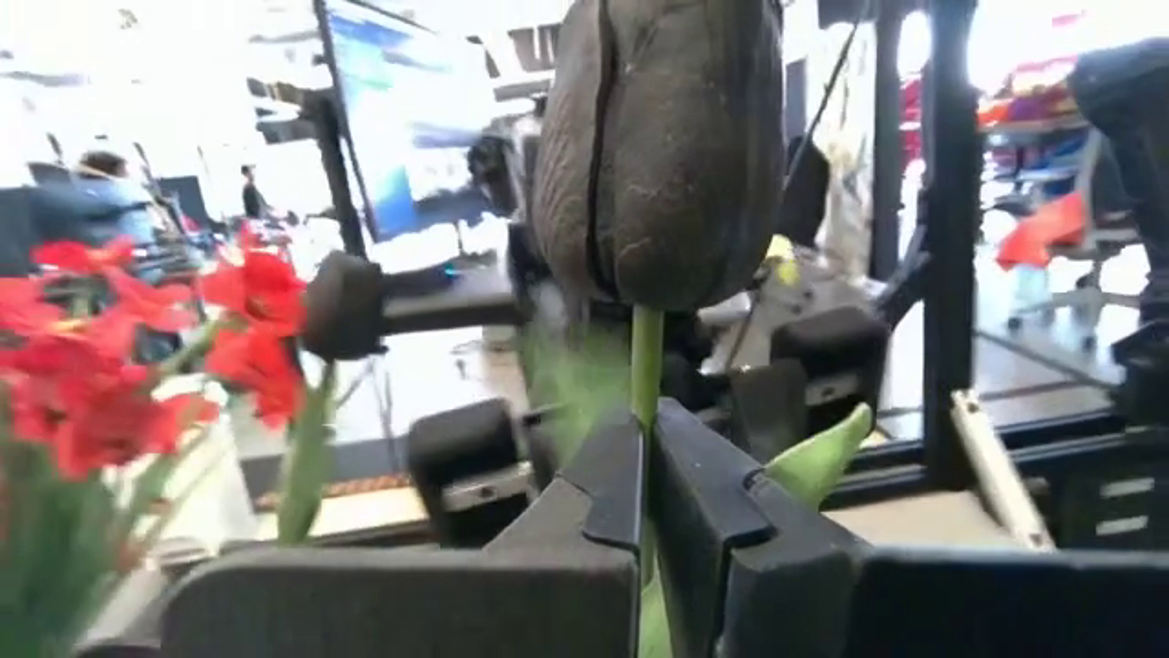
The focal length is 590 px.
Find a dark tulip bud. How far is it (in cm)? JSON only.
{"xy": [660, 174], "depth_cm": 8.7}
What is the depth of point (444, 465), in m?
0.212
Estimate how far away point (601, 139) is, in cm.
9.1
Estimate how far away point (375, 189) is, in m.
1.008
